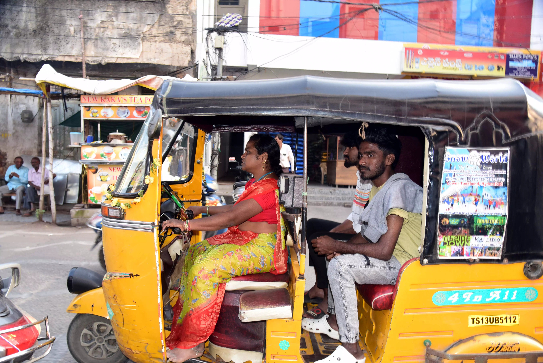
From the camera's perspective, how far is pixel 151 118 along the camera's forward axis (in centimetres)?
229

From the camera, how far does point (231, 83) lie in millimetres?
2322

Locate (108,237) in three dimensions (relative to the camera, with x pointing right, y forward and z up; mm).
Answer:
(-1115, 2500, -382)

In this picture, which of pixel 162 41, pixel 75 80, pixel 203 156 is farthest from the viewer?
pixel 162 41

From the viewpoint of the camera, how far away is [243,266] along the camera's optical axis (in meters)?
2.69

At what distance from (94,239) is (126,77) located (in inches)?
242

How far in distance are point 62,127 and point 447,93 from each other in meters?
12.5

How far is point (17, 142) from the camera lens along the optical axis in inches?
456

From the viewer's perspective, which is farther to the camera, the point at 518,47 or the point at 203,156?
the point at 518,47

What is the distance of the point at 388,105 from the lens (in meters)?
2.18

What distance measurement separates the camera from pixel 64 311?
397 cm

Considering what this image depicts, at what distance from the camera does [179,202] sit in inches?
117

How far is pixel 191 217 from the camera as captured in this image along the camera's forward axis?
3088mm

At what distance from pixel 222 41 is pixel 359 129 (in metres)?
9.53

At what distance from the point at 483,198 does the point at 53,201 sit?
8.85 meters

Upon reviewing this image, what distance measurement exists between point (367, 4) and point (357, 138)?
1082cm

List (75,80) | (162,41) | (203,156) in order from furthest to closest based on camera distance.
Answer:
(162,41) → (75,80) → (203,156)

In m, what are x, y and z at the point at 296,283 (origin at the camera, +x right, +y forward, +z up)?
(0.16, 2.28, -0.64)

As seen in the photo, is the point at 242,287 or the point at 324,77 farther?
the point at 242,287

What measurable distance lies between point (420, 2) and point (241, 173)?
10557 millimetres

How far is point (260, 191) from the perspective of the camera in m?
2.80

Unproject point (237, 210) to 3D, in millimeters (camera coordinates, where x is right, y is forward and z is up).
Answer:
(-249, 2654, -209)
